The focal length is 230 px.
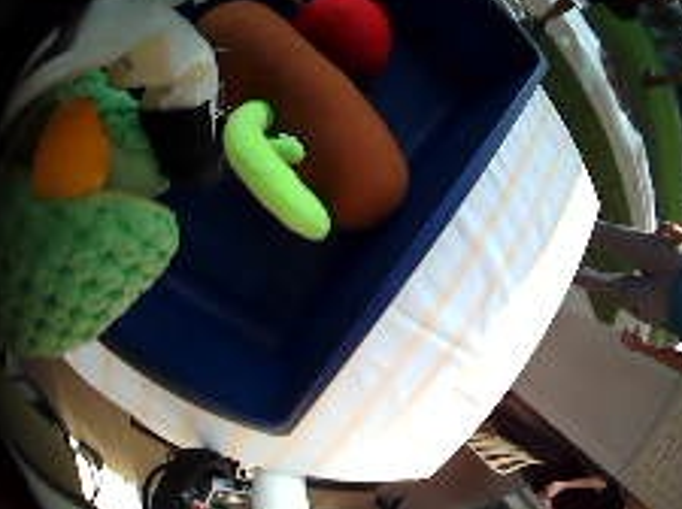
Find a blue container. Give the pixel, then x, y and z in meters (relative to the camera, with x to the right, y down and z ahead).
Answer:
[365, 265], at (0.017, 0.008, 0.162)

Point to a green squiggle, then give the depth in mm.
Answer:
(268, 174), 92 mm

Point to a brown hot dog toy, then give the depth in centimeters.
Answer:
[334,119], 11.1 centimeters

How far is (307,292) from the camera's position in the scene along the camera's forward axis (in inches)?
8.41

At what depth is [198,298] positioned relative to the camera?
0.642ft

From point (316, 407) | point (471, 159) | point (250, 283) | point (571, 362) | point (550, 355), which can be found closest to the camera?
point (471, 159)

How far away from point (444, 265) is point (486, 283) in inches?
3.08

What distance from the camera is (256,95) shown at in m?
0.11

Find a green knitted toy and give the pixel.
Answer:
(68, 259)

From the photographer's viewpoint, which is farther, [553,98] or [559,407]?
[553,98]

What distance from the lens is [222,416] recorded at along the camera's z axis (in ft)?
0.40

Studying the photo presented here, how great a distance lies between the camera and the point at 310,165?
0.12 meters

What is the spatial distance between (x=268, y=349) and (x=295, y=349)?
0.04m

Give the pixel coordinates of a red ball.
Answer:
(344, 28)

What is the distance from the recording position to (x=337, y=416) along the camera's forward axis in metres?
0.25

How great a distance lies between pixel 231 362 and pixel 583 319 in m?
2.02

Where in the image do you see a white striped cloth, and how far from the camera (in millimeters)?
[501, 249], 251 millimeters

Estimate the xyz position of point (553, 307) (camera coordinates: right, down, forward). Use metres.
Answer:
(0.388, 0.098, 0.302)

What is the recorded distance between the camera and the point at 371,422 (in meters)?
0.27

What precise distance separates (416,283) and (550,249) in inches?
10.13

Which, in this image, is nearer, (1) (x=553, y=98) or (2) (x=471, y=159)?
(2) (x=471, y=159)

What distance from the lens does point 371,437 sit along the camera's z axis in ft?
0.90

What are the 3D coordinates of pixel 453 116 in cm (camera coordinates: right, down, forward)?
(10.8, -14.4, 19.3)
